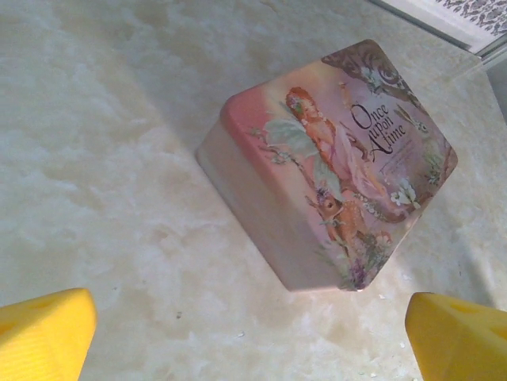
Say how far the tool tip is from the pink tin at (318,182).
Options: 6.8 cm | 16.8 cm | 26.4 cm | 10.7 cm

16.8 cm

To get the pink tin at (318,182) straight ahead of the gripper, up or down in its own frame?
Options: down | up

down

